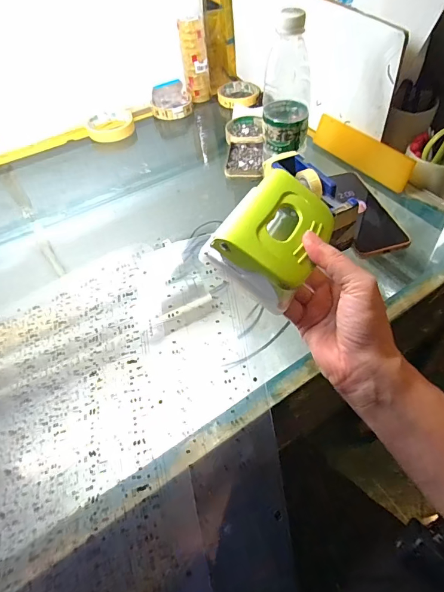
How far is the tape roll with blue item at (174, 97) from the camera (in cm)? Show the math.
Edge pixels: (150, 103), (192, 103)
True span ≈ 8.2 cm
Span in pixels = 192 − 150 = 42 px
Focal length ≈ 380 px
Distance from the camera = focal length × true span / span in pixels = 380 × 8.2 / 42 = 74.2 cm
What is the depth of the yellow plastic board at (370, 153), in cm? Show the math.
Edge pixels: (316, 129), (410, 179)
True span ≈ 16.6 cm
Span in pixels = √((410 − 316)² + (179 − 129)²) = 106 px
Distance from the camera = focal length × true span / span in pixels = 380 × 16.6 / 106 = 59.5 cm
